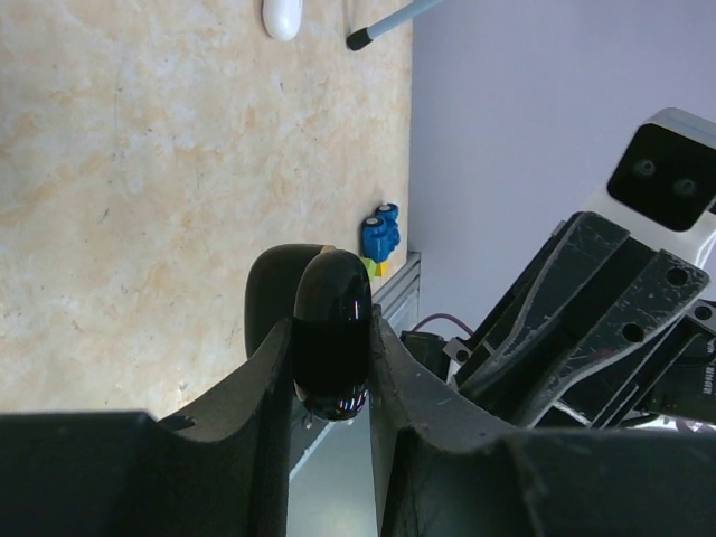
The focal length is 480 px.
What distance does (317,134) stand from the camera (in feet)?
1.704

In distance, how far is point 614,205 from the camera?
0.238m

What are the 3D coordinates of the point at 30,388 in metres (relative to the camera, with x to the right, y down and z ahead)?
(-0.186, 0.068, 0.263)

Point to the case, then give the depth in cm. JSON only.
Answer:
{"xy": [330, 319], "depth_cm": 13.4}

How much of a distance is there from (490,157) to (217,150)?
0.548 meters

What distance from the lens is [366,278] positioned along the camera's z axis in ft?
0.472

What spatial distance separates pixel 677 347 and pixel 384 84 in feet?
1.794

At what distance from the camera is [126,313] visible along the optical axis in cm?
31.8

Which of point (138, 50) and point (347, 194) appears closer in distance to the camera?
point (138, 50)

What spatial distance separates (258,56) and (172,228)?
0.564 feet

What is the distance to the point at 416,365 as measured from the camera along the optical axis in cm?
10.7

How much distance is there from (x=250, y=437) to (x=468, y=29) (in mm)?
813

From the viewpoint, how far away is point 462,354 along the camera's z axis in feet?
0.799

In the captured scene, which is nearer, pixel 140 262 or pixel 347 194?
pixel 140 262

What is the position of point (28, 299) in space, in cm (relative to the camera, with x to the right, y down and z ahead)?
(-18.2, 1.7, 25.5)

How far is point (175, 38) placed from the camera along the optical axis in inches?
12.73

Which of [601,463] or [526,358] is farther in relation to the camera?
[526,358]

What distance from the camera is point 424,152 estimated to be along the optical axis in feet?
2.794
